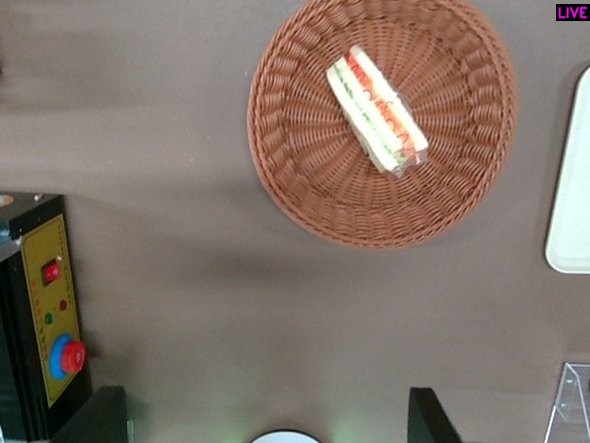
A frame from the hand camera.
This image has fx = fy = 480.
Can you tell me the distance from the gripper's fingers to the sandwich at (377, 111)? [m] 0.377 m
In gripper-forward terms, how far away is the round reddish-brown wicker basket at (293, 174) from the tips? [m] 0.433 m
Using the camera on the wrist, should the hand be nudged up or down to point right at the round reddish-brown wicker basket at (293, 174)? Up
